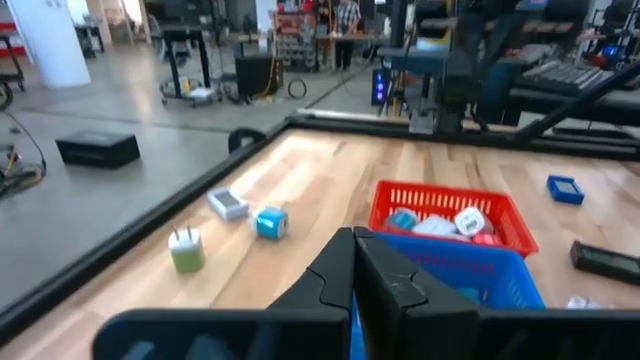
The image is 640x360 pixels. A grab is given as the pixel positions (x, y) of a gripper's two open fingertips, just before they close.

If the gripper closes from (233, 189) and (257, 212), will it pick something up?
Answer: No

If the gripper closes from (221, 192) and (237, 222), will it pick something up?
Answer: Yes

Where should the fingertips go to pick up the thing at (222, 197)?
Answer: [[200, 211], [259, 206]]

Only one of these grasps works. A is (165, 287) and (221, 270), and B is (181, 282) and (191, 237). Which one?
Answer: B

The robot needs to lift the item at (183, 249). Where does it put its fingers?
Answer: [[162, 265], [214, 250]]

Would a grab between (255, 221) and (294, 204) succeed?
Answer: No

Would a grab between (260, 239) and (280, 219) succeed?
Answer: Yes

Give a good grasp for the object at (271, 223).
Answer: [[245, 222], [297, 234]]

